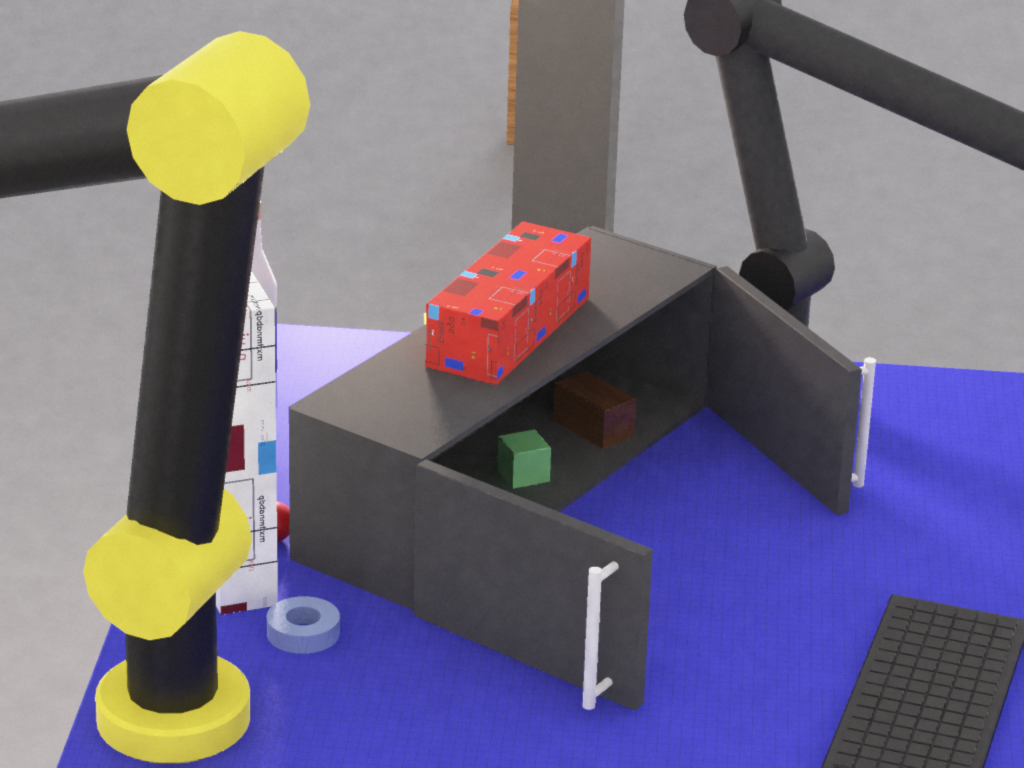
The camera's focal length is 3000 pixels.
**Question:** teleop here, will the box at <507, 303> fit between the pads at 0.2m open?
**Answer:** yes

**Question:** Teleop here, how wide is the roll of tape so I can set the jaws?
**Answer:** around 0.07m

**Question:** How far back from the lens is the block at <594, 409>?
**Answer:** around 3.03m

